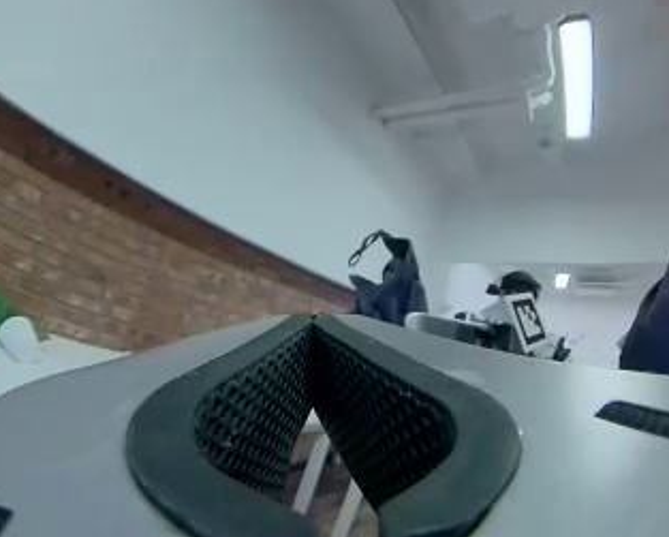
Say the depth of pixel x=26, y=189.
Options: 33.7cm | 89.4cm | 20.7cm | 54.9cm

89.4cm

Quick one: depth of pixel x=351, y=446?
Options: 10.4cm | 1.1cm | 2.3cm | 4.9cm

10.4cm

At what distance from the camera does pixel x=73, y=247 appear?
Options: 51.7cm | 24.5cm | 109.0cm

109.0cm

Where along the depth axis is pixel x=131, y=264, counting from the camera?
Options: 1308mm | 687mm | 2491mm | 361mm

1308mm

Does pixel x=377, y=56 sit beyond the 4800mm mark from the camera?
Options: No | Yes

No

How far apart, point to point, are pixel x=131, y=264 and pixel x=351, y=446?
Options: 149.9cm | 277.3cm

149.9cm

